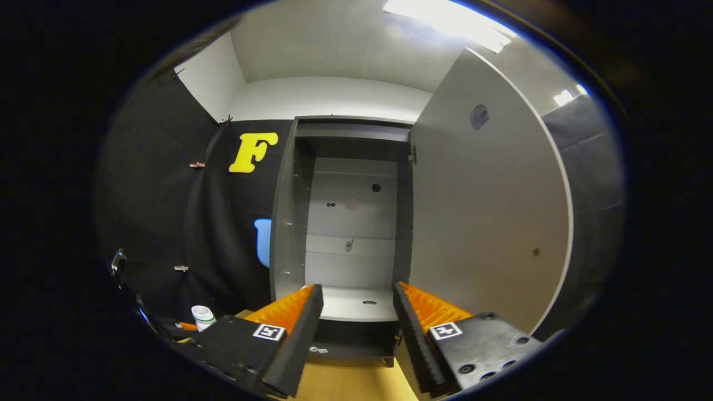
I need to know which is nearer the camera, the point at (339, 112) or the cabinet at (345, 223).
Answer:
The cabinet at (345, 223).
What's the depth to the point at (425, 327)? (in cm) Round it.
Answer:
7 centimetres.
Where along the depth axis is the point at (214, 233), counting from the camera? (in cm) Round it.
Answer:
80 centimetres.
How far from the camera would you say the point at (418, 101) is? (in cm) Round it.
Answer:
154 centimetres.
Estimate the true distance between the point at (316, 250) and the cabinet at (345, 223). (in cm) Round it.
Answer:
18 centimetres.
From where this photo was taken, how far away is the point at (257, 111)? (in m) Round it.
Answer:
1.04 metres.
